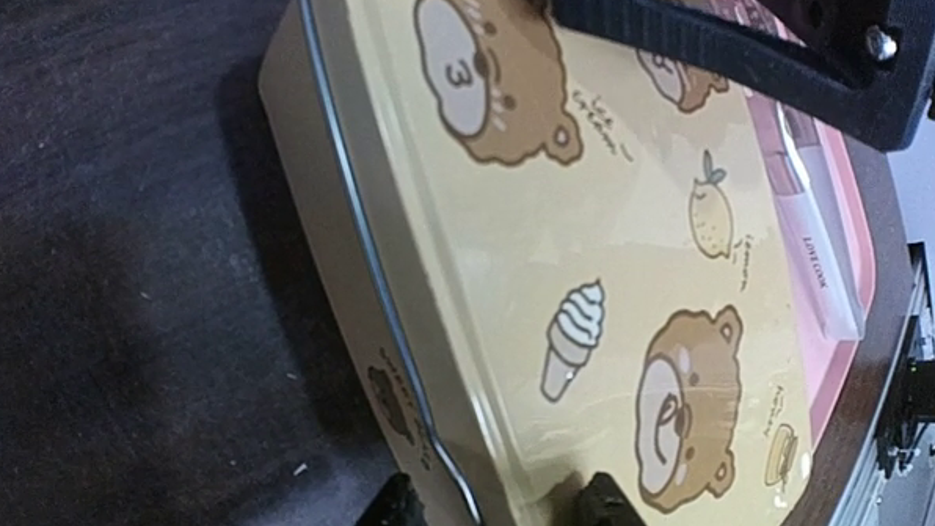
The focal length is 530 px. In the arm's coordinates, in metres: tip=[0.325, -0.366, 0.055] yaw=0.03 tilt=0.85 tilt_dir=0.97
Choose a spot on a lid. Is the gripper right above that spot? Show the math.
Lid: at (585, 201)
Going straight down, the gripper lands at: (499, 498)
Error right in the image ≈ 0.010 m
Error up in the image ≈ 0.058 m
Image right, in the arm's axes = (cos(yaw), sin(yaw)) = (cos(0.03), sin(0.03)) = (1.000, 0.030)
Image up, in the arm's axes = (-sin(yaw), cos(yaw)) = (-0.030, 1.000)
Move = error right × image right + error up × image up = 0.010 × (1.000, 0.030) + 0.058 × (-0.030, 1.000) = (0.008, 0.058) m
Target = tip + move = (0.325, -0.366) + (0.008, 0.058) = (0.333, -0.308) m
Length of the move = √(0.008² + 0.058²) = 0.059 m
Lined up (within 0.02 m)? 0.059 ≥ 0.02, so no
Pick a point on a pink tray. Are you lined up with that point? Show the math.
Pink tray: at (827, 358)
Going straight down, the gripper lands at: (499, 498)
Error right in the image ≈ 0.291 m
Error up in the image ≈ 0.013 m
Image right, in the arm's axes = (cos(yaw), sin(yaw)) = (cos(0.03), sin(0.03)) = (1.000, 0.030)
Image up, in the arm's axes = (-sin(yaw), cos(yaw)) = (-0.030, 1.000)
Move = error right × image right + error up × image up = 0.291 × (1.000, 0.030) + 0.013 × (-0.030, 1.000) = (0.291, 0.022) m
Target = tip + move = (0.325, -0.366) + (0.291, 0.022) = (0.616, -0.344) m
Length of the move = √(0.291² + 0.022²) = 0.292 m
Lined up (within 0.02 m)? 0.292 ≥ 0.02, so no
